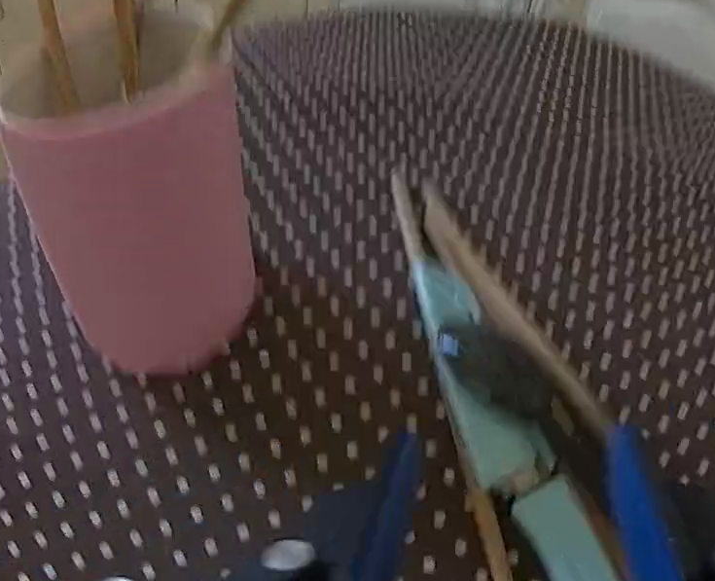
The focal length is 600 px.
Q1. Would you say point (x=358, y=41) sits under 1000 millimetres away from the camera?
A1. Yep

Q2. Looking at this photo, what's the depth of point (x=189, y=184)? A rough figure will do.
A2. Approx. 184 millimetres

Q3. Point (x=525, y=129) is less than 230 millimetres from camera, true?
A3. Nope

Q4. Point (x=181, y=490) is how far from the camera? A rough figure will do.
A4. Approx. 211 millimetres

